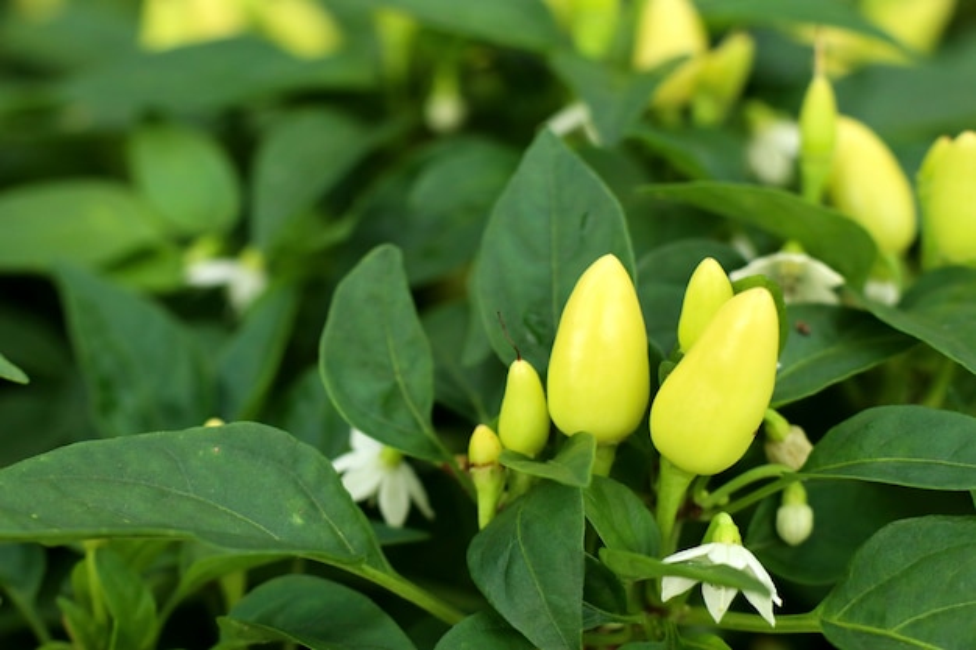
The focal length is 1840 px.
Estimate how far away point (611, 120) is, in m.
0.381
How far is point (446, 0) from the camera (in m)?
0.428
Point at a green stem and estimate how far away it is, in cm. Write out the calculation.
Pixel: (755, 622)
Edges: (682, 618), (819, 625)
Size in pixels = sqrt((819 - 682)^2 + (625 - 618)^2) = 137 px
Real size: about 2.3 cm
Distance = focal length * real size / size in pixels = 1840 * 2.3 / 137 = 30.9 cm
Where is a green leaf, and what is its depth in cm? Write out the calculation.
Pixel: (544, 248)
Edges: (504, 360), (576, 158)
Size in pixels = sqrt((576 - 504)^2 + (360 - 158)^2) = 214 px
Real size: about 3.9 cm
Distance = focal length * real size / size in pixels = 1840 * 3.9 / 214 = 33.5 cm
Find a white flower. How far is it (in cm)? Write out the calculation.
Pixel: (722, 593)
Edges: (664, 561), (781, 600)
Size in pixels = sqrt((781 - 664)^2 + (600 - 561)^2) = 123 px
Real size: about 2.0 cm
Distance = focal length * real size / size in pixels = 1840 * 2.0 / 123 = 29.9 cm
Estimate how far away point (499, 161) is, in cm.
42.8
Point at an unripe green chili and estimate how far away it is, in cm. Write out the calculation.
Pixel: (601, 357)
Edges: (597, 443), (608, 254)
Size in pixels = sqrt((608 - 597)^2 + (443 - 254)^2) = 189 px
Real size: about 3.1 cm
Distance = focal length * real size / size in pixels = 1840 * 3.1 / 189 = 30.2 cm
